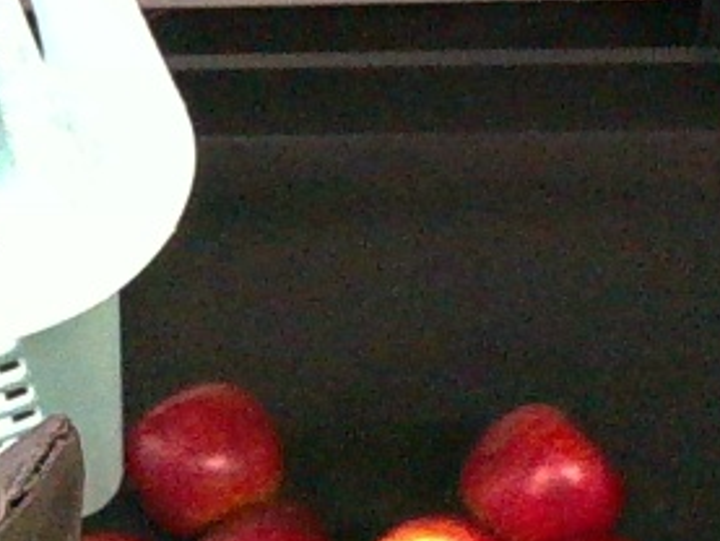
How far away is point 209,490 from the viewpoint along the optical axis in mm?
522

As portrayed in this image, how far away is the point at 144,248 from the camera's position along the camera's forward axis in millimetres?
196

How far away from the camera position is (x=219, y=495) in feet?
1.719

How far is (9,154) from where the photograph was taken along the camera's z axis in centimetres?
42.0

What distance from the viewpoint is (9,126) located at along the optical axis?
0.418 meters

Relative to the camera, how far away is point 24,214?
1.334 ft

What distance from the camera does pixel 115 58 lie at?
219mm

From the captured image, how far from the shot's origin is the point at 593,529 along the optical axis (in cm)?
51.1
